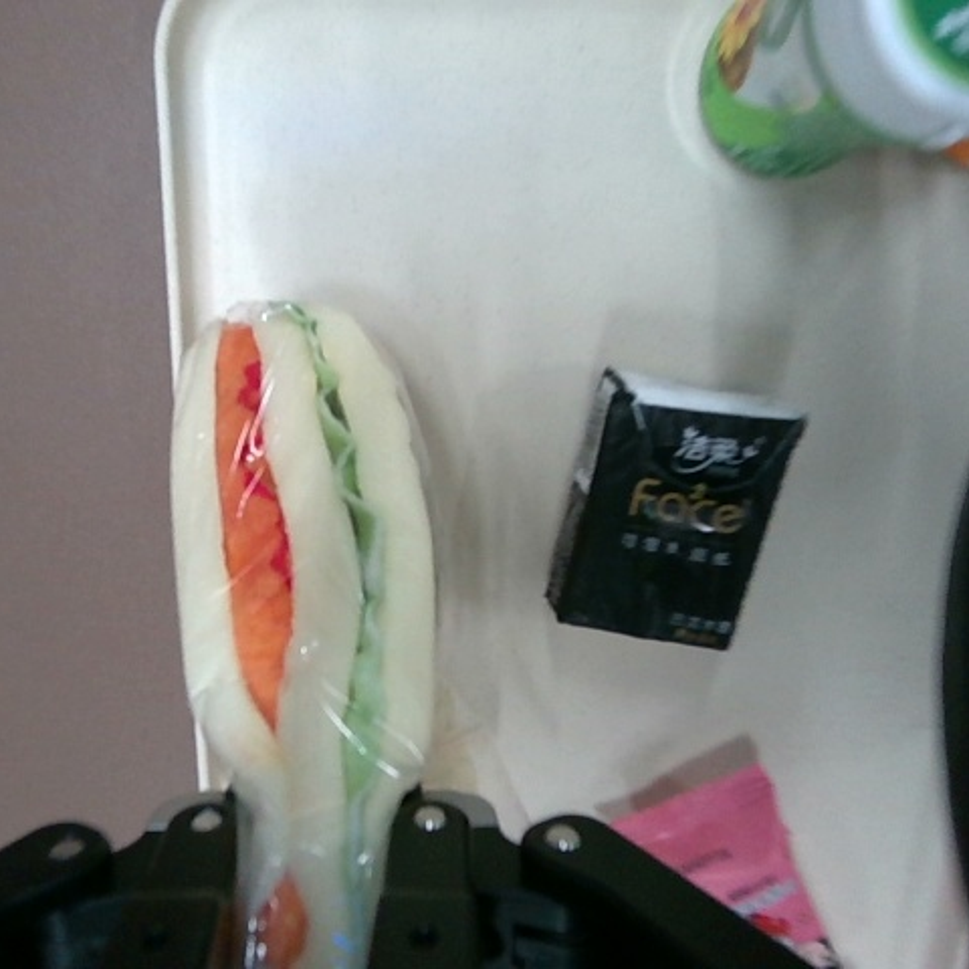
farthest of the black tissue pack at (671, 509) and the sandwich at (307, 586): the black tissue pack
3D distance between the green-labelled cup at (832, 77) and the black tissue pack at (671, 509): 4 inches
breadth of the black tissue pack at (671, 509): 2 inches
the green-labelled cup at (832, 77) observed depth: 6 inches
